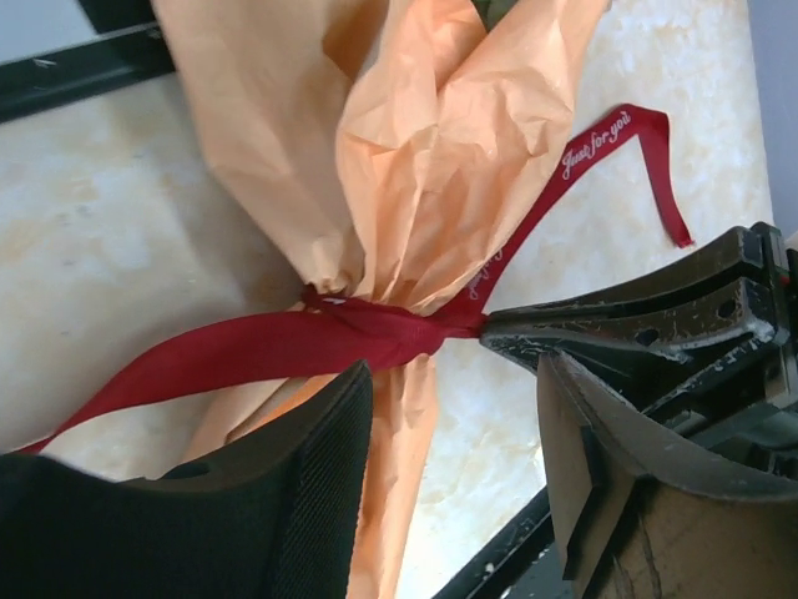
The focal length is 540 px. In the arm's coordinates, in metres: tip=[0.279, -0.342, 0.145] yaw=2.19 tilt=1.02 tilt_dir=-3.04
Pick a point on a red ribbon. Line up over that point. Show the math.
Red ribbon: pixel (282, 343)
Going straight down, the gripper lands at: (346, 346)
Gap right in the picture ≈ -0.020 m
Gap up in the picture ≈ 0.001 m
Picture right, in the arm's axes = (cos(yaw), sin(yaw)) = (cos(2.19), sin(2.19)) = (-0.580, 0.814)
Picture up, in the arm's axes = (-sin(yaw), cos(yaw)) = (-0.814, -0.580)
Move = gap right × picture right + gap up × picture up = -0.020 × (-0.580, 0.814) + 0.001 × (-0.814, -0.580) = (0.011, -0.017) m
Target = tip + move = (0.279, -0.342) + (0.011, -0.017) = (0.290, -0.359) m
Length of the move = √(0.011² + (-0.017)²) = 0.02025 m
Lined up already (within 0.02 m)? 0.02025 ≥ 0.02, so no
